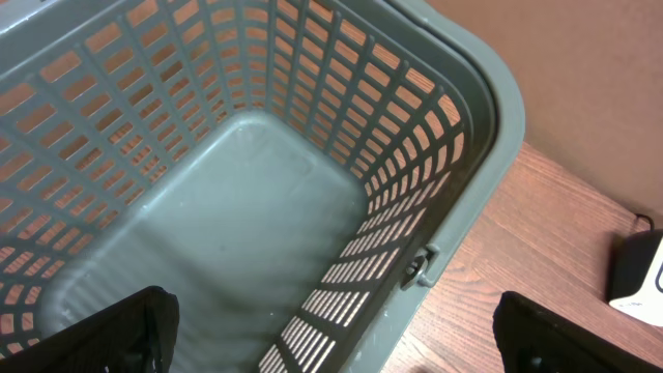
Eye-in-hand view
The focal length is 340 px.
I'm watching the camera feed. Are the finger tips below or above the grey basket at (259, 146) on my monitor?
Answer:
below
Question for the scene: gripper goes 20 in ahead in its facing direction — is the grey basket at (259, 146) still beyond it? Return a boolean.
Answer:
false
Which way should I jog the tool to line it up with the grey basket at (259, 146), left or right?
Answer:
left
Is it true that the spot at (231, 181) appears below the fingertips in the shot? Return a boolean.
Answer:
false
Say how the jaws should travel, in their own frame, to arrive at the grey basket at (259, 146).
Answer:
left 4.0 in; down 3.2 in; forward 14.6 in
